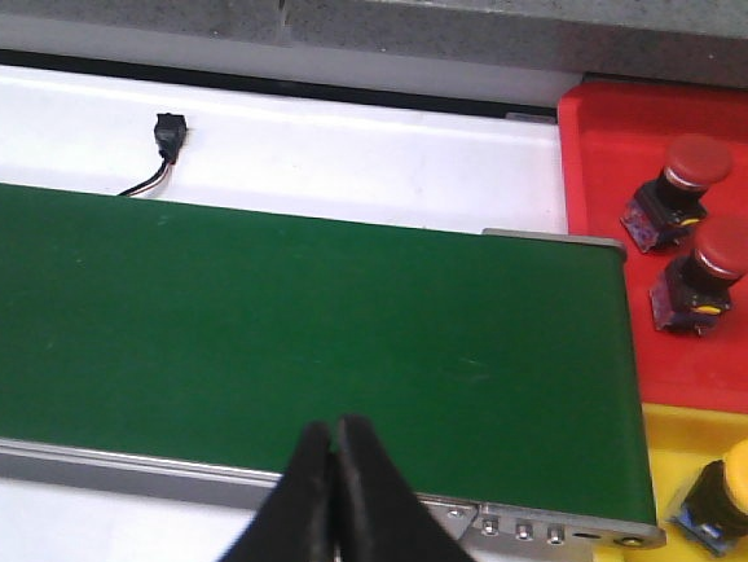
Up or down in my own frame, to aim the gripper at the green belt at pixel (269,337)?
down
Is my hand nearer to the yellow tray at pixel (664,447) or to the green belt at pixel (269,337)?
the green belt
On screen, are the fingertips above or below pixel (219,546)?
above
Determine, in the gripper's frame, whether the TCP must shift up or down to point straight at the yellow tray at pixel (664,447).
down
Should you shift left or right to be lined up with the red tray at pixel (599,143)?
right
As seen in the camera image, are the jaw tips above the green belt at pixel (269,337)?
no
